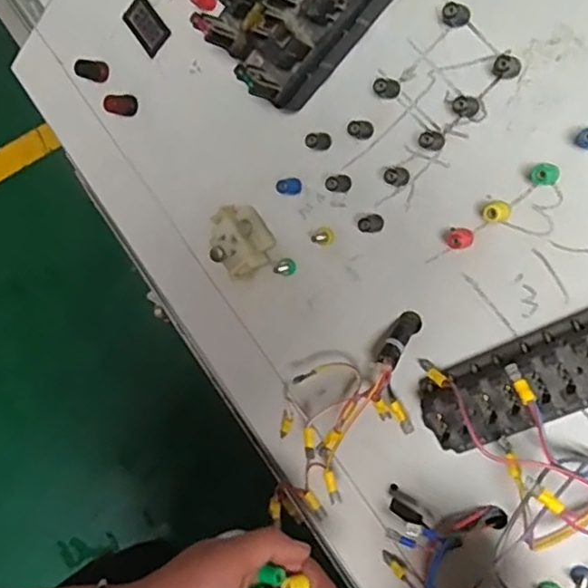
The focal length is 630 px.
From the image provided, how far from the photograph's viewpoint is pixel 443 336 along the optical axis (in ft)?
1.427

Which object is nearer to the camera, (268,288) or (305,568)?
(305,568)

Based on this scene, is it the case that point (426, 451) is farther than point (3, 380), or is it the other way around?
point (3, 380)

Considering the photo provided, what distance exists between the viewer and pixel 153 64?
0.523 m

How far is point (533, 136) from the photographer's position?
0.384 metres

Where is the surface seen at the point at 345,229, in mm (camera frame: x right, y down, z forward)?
(37, -47, 459)

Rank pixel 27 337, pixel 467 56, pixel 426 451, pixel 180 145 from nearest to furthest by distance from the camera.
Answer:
1. pixel 467 56
2. pixel 426 451
3. pixel 180 145
4. pixel 27 337

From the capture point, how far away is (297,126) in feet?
1.522

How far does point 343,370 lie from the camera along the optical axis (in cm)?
47.1

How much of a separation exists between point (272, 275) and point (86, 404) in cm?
123.9

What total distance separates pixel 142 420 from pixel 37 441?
0.276m

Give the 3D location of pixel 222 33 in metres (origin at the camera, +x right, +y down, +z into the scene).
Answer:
(-0.049, -0.180, 0.429)

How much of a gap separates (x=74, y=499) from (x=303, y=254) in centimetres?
137.8

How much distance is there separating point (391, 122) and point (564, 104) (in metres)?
0.109

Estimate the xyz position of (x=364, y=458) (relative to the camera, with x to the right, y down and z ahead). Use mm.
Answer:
(52, 123, 475)

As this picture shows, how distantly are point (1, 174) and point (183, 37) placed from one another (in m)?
1.349

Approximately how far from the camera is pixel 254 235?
484 mm

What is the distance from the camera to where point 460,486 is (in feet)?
1.510

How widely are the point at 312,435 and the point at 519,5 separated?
307 mm

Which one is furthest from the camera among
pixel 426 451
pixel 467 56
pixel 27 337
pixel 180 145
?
pixel 27 337

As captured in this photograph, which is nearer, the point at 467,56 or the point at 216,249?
the point at 467,56

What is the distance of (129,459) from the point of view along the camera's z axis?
1598 millimetres

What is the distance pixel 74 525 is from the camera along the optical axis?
63.13 inches
